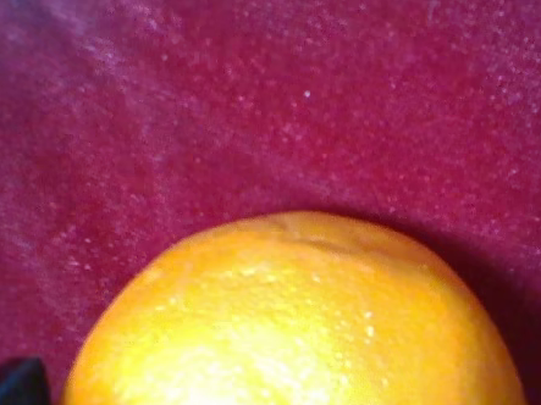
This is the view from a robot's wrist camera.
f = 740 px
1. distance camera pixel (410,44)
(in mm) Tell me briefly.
Maybe 127 mm.
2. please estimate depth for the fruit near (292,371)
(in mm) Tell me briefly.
I'd say 95 mm.
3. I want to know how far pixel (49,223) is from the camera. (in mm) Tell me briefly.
It's about 142 mm away.
